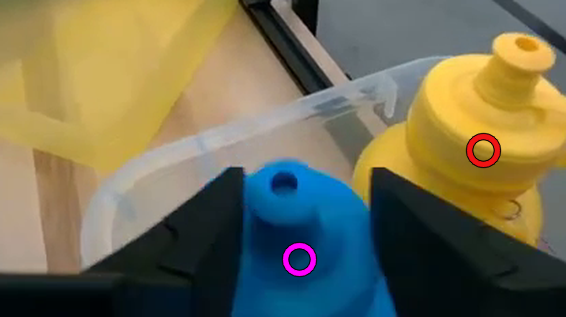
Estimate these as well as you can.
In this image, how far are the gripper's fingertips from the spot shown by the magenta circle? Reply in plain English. The gap between the jaw tips and the spot shown by the magenta circle is about 2.0 centimeters.
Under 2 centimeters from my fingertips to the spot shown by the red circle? no
